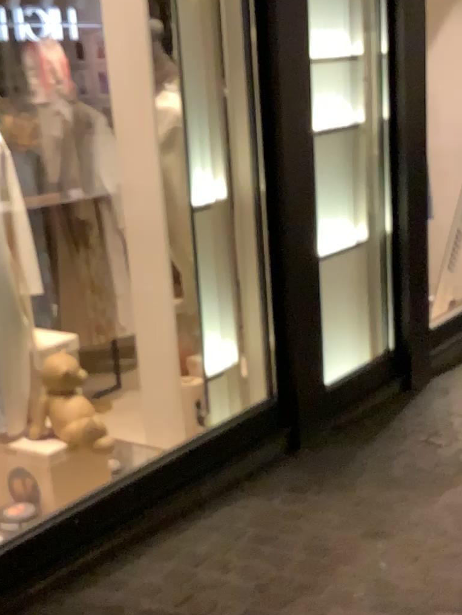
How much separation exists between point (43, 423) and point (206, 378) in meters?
0.82

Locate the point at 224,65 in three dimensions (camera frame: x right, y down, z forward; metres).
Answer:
(-0.02, -0.93, 3.78)

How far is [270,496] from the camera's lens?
3.49m

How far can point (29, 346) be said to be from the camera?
354 cm

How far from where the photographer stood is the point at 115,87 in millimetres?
4041

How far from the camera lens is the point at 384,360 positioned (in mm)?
4731

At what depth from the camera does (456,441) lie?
3.98m

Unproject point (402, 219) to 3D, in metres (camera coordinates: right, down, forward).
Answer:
(0.80, -0.41, 4.60)

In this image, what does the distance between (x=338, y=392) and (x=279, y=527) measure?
48.9 inches

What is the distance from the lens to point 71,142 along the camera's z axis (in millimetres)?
4723

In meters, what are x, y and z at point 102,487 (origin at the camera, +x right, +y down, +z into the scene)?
(-0.42, 0.59, 3.16)

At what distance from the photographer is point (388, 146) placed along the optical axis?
4.55m

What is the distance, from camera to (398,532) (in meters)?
3.16

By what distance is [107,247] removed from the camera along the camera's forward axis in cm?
493
